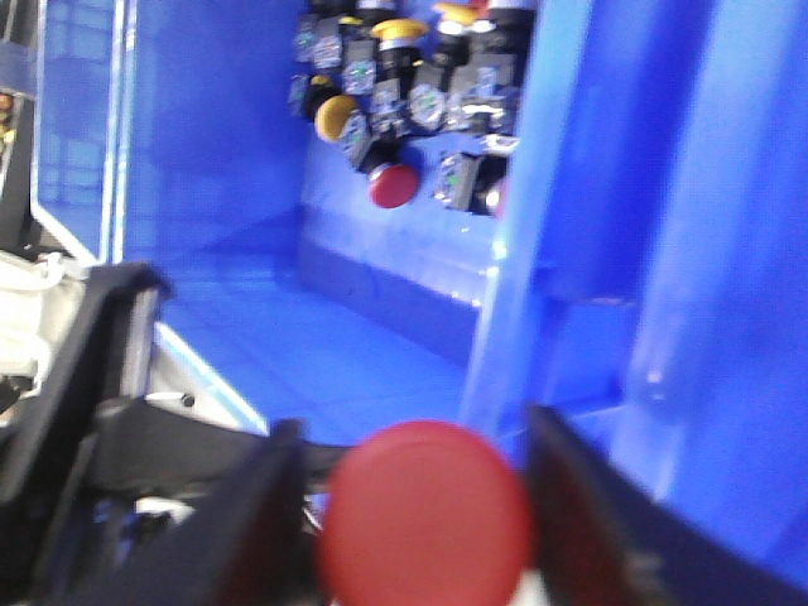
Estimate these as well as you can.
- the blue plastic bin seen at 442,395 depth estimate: 38.3 cm
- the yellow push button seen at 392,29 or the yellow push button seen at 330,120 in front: the yellow push button seen at 392,29
